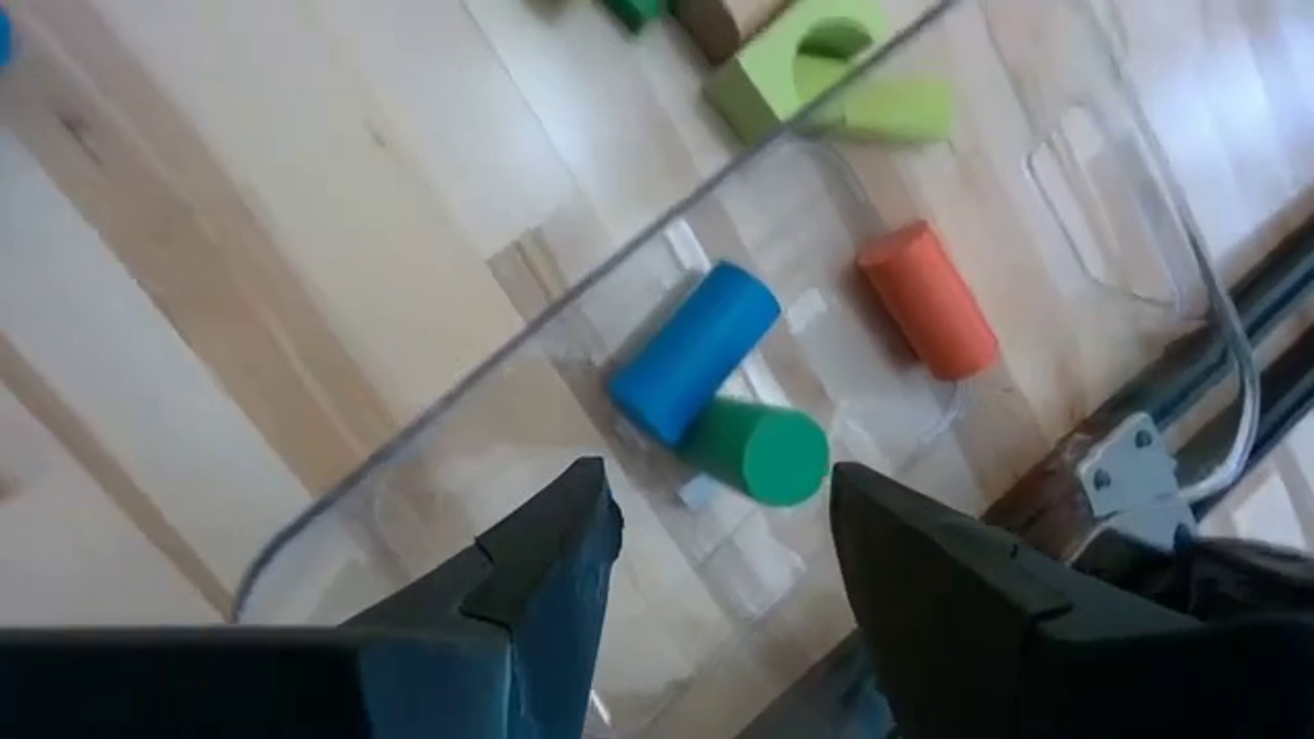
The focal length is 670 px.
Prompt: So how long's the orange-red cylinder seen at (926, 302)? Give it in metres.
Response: 0.066

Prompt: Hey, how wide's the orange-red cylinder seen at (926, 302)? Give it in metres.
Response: 0.031

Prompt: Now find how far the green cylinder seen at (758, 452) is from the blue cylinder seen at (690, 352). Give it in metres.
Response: 0.046

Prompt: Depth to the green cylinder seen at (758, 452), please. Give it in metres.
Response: 0.196

